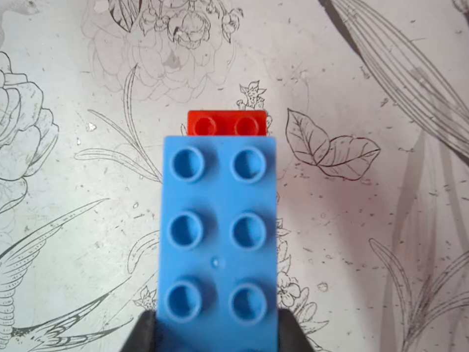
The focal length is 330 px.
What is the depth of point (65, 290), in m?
0.235
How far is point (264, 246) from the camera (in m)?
0.087
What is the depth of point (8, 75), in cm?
25.9
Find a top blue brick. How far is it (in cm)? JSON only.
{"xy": [218, 190], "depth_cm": 9.0}
